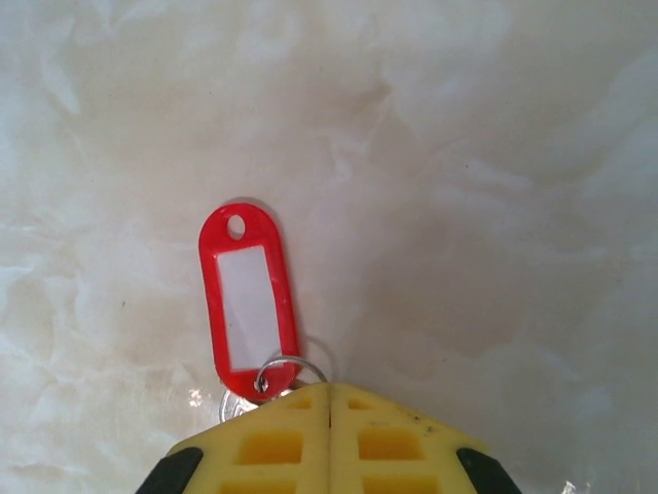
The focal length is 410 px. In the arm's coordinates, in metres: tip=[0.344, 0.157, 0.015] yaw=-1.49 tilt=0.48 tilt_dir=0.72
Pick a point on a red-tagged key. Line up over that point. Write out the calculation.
Red-tagged key: at (250, 298)
Where the gripper would land: (338, 394)
Gap right in the picture ≈ -0.022 m
Gap up in the picture ≈ 0.022 m
Picture right, in the arm's axes = (cos(yaw), sin(yaw)) = (cos(-1.49), sin(-1.49)) = (0.081, -0.997)
Picture up, in the arm's axes = (-sin(yaw), cos(yaw)) = (0.997, 0.081)
Move = gap right · picture right + gap up · picture up = -0.022 · (0.081, -0.997) + 0.022 · (0.997, 0.081) = (0.020, 0.024) m
Target = tip + move = (0.344, 0.157) + (0.020, 0.024) = (0.364, 0.181) m
Distance to move = √(0.020² + 0.024²) = 0.031 m
Lined up before the move (within 0.02 m)? 0.031 ≥ 0.02, so no
